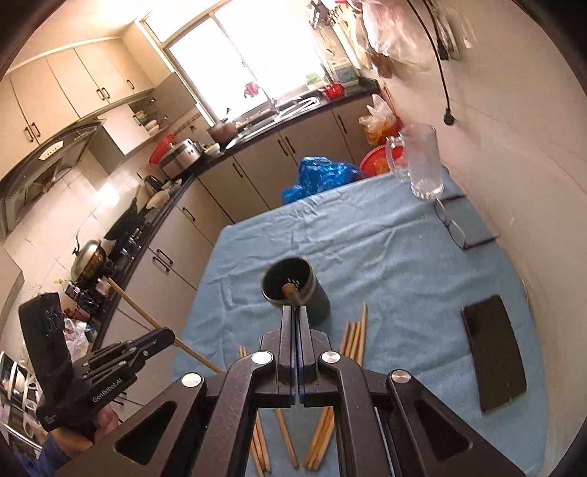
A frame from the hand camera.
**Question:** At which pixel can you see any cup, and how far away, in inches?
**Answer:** (321, 302), 13.6 inches

